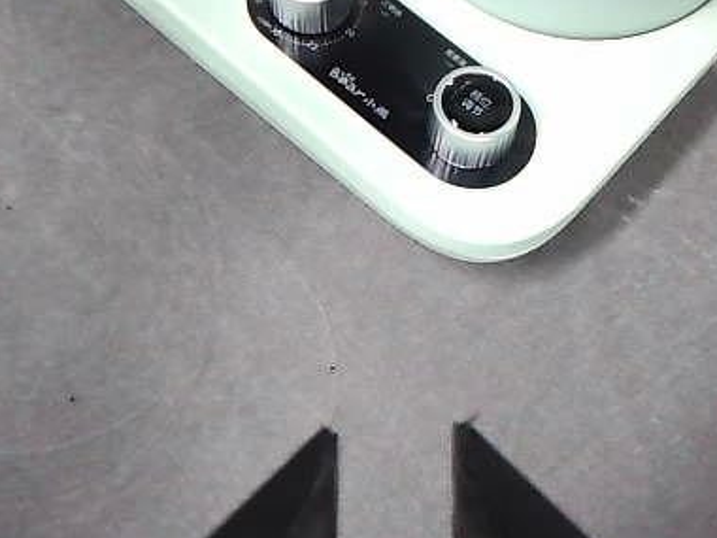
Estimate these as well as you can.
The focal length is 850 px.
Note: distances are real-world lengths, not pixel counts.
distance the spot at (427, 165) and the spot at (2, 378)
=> It comes to 7.3 inches.
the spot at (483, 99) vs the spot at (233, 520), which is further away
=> Farther: the spot at (483, 99)
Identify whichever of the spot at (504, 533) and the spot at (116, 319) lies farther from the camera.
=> It would be the spot at (116, 319).
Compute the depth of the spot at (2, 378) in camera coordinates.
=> I'd say 13.5 inches.
